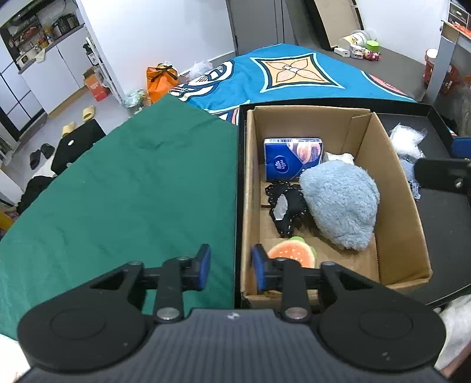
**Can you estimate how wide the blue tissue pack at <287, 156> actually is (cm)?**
7.1 centimeters

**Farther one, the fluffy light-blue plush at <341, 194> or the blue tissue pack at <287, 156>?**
the blue tissue pack

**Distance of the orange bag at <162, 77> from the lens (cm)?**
108.9 centimeters

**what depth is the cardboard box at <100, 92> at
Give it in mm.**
1503 millimeters

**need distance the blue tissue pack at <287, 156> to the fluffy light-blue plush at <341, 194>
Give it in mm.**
91 millimeters

